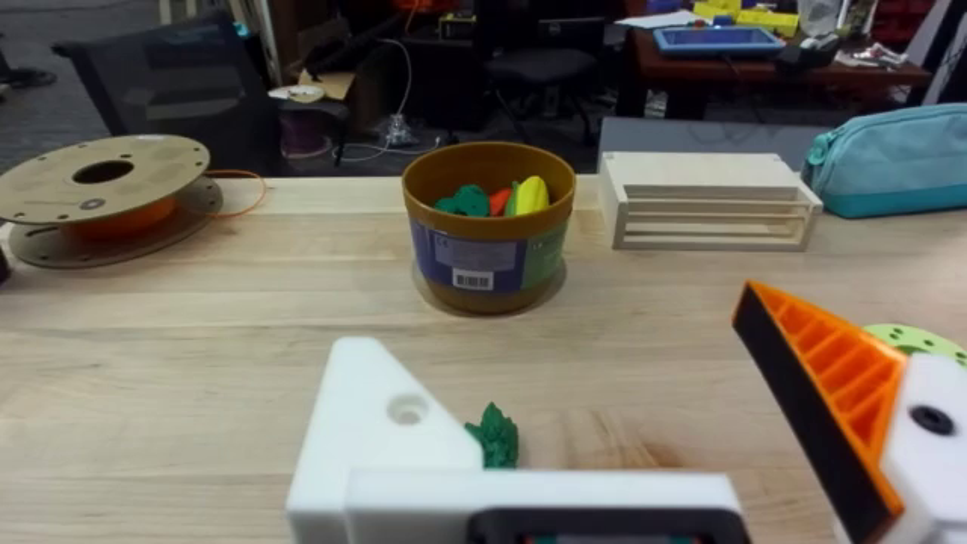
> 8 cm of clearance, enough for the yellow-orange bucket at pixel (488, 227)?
No.
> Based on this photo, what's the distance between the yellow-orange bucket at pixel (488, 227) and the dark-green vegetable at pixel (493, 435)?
143 mm.
